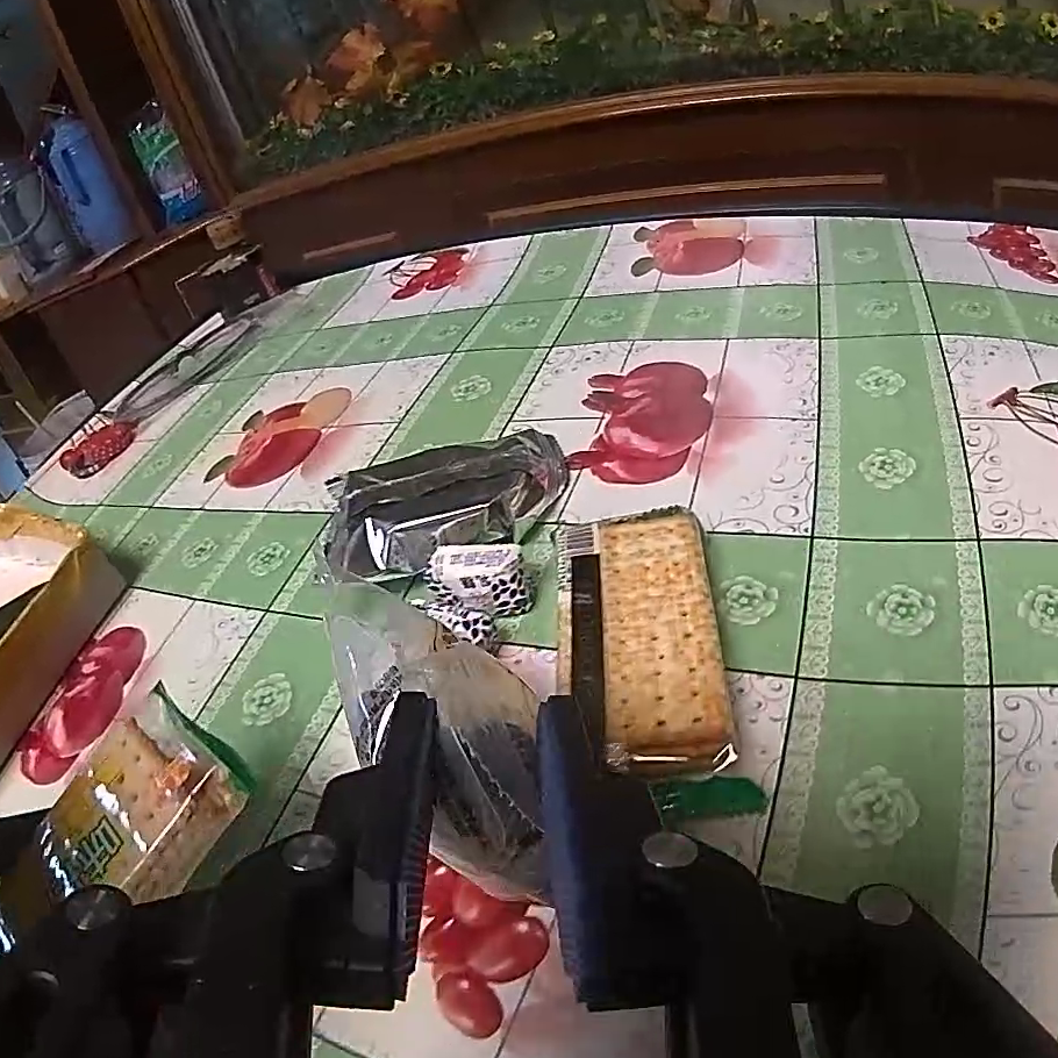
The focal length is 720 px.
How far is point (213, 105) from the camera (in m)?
1.208
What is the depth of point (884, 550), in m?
0.211
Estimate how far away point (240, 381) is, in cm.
47.9
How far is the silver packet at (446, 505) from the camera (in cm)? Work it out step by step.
Physical size ≈ 9.8 cm
Endpoints: (322, 539), (568, 472)
Size in the image = √((568 − 322)² + (539 − 472)²) = 255 px
Distance = focal length × physical size ÷ size in the image = 720 × 9.8 ÷ 255 = 27.7 cm
